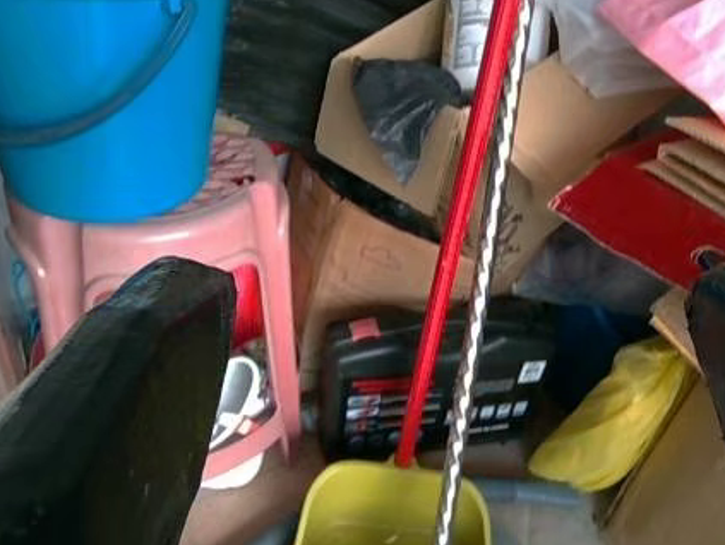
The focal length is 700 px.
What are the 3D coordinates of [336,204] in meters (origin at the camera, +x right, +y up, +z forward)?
(-0.032, 0.089, 0.899)

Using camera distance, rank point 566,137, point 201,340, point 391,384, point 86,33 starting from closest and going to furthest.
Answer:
point 201,340 → point 86,33 → point 566,137 → point 391,384

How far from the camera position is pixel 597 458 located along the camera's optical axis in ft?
2.809

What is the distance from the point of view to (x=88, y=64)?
0.573 m

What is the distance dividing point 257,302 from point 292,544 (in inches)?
12.47

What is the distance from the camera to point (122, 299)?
8.2 cm

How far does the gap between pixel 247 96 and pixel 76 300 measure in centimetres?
30.7

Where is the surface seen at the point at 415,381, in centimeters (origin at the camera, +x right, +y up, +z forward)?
(6.1, -12.2, 79.3)

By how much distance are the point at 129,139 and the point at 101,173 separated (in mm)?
42

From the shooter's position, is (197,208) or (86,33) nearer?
(86,33)

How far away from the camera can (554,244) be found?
88.0cm

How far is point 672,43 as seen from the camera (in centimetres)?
55.9

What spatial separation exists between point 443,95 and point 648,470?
20.08 inches

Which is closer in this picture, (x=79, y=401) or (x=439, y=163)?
(x=79, y=401)

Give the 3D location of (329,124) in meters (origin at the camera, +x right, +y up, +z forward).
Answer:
(-0.039, 0.182, 0.847)

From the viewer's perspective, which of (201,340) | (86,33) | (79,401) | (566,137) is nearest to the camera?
(79,401)

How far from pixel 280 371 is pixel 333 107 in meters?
0.347

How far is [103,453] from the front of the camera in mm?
64

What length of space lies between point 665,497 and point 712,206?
43.4 centimetres

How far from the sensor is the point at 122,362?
0.070 metres

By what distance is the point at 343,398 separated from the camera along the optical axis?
90.7 centimetres

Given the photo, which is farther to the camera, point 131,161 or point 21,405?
point 131,161

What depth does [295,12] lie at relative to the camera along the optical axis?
32.02 inches
